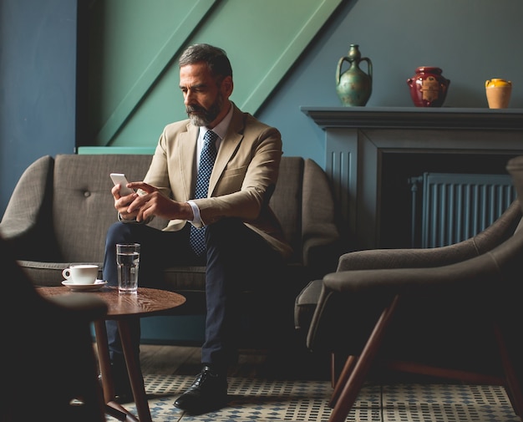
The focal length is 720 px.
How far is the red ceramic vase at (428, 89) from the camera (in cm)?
311.7
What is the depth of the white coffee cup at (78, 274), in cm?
199.7
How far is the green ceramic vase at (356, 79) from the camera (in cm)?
315.6
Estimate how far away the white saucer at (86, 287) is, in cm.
199.2
